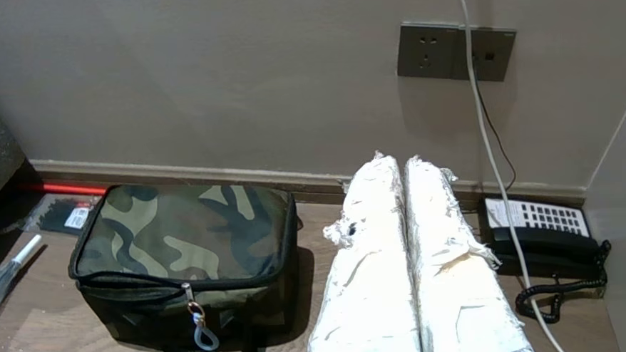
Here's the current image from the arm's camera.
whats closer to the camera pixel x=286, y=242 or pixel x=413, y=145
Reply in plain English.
Pixel x=286, y=242, it seems.
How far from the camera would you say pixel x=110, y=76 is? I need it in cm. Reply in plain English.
Approximately 85.8 centimetres.
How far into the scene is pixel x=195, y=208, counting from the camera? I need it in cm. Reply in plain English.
Maybe 76.6 centimetres.
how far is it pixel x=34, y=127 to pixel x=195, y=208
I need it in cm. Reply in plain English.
Best guess: 43.8 centimetres.
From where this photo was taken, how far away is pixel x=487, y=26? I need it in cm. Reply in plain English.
I'd say 68.7 centimetres.
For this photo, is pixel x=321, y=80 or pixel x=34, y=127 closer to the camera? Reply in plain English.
I'd say pixel x=321, y=80.
